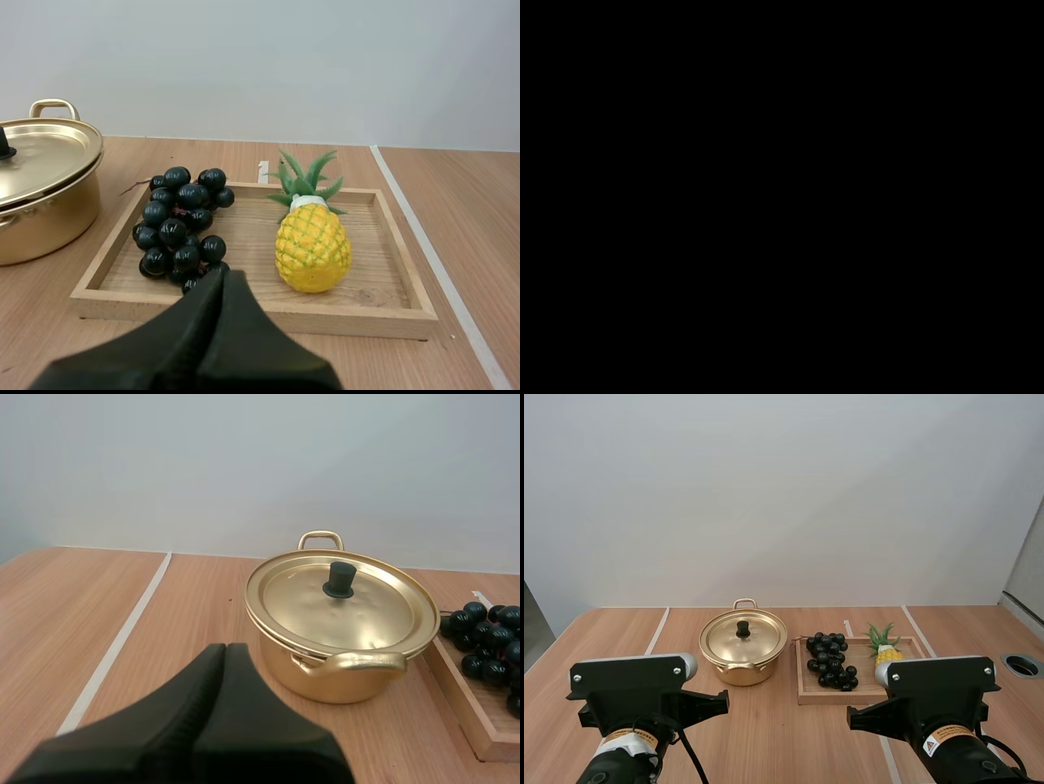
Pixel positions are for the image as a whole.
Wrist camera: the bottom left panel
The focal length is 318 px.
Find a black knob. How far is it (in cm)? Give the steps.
Pixel: (340, 579)
Edge pixels: (336, 597), (342, 561)
Span in the image = √((342 − 336)² + (597 − 561)²) = 36 px
True span ≈ 3.2 cm
Distance from the camera = focal length × true span / span in the image = 318 × 3.2 / 36 = 28.3 cm
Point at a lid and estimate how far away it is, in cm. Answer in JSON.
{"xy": [341, 607], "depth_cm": 27.1}
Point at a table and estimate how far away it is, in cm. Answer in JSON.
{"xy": [98, 605], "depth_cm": 37.6}
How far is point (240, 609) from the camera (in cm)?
38.8
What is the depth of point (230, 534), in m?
0.48
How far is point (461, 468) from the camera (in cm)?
42.3
